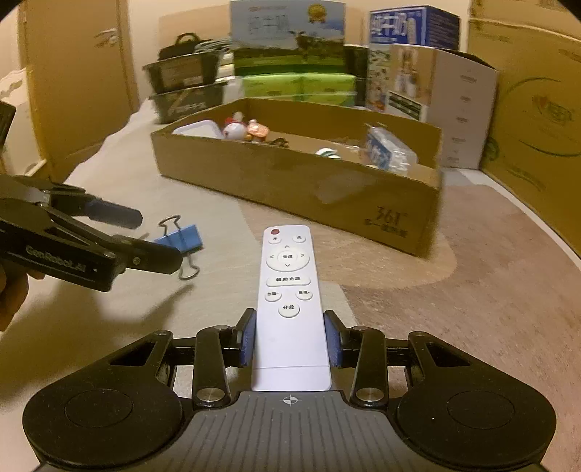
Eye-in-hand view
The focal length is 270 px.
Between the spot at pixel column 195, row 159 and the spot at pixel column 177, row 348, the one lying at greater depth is the spot at pixel column 195, row 159.
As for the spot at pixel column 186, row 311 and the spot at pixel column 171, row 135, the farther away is the spot at pixel column 171, row 135.
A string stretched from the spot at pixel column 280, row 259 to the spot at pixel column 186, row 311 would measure 75 millimetres.
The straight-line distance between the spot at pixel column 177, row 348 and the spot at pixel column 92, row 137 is 2084 millimetres.
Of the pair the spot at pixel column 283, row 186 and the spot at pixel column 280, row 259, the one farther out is the spot at pixel column 283, row 186.
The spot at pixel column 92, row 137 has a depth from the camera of 1418 millimetres.
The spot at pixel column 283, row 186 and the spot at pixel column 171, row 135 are 156 millimetres apart.
